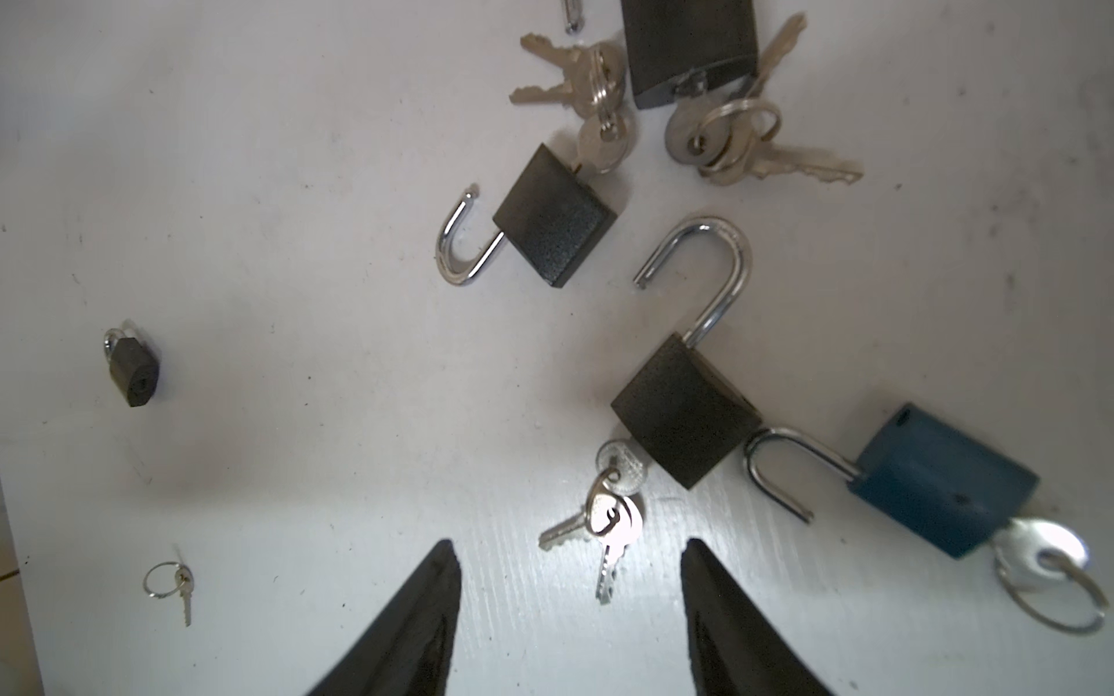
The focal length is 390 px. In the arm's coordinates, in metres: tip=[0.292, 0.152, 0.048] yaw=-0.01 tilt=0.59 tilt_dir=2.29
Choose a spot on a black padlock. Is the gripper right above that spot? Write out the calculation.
Black padlock: pixel (683, 415)
Spot straight below the gripper: (614, 495)
Error right in the image ≈ 0.024 m
Error up in the image ≈ 0.029 m
Image right, in the arm's axes = (cos(yaw), sin(yaw)) = (cos(-0.01), sin(-0.01)) = (1.000, -0.010)
Image up, in the arm's axes = (-sin(yaw), cos(yaw)) = (0.010, 1.000)
Move = error right × image right + error up × image up = 0.024 × (1.000, -0.010) + 0.029 × (0.010, 1.000) = (0.024, 0.029) m
Target = tip + move = (0.292, 0.152) + (0.024, 0.029) = (0.316, 0.181) m
Length of the move = √(0.024² + 0.029²) = 0.038 m
Lined up (within 0.02 m)? 0.038 ≥ 0.02, so no
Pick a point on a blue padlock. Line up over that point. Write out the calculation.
Blue padlock: pixel (940, 482)
Spot straight below the gripper: (614, 495)
Error right in the image ≈ 0.080 m
Error up in the image ≈ 0.020 m
Image right, in the arm's axes = (cos(yaw), sin(yaw)) = (cos(-0.01), sin(-0.01)) = (1.000, -0.010)
Image up, in the arm's axes = (-sin(yaw), cos(yaw)) = (0.010, 1.000)
Move = error right × image right + error up × image up = 0.080 × (1.000, -0.010) + 0.020 × (0.010, 1.000) = (0.080, 0.019) m
Target = tip + move = (0.292, 0.152) + (0.080, 0.019) = (0.372, 0.171) m
Length of the move = √(0.080² + 0.019²) = 0.082 m
Already lined up (within 0.02 m)? 0.082 ≥ 0.02, so no
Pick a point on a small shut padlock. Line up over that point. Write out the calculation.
Small shut padlock: pixel (132, 367)
Spot straight below the gripper: (614, 495)
Error right in the image ≈ -0.308 m
Error up in the image ≈ 0.029 m
Image right, in the arm's axes = (cos(yaw), sin(yaw)) = (cos(-0.01), sin(-0.01)) = (1.000, -0.010)
Image up, in the arm's axes = (-sin(yaw), cos(yaw)) = (0.010, 1.000)
Move = error right × image right + error up × image up = -0.308 × (1.000, -0.010) + 0.029 × (0.010, 1.000) = (-0.308, 0.032) m
Target = tip + move = (0.292, 0.152) + (-0.308, 0.032) = (-0.016, 0.184) m
Length of the move = √((-0.308)² + 0.032²) = 0.310 m
Already lined up (within 0.02 m)? 0.310 ≥ 0.02, so no
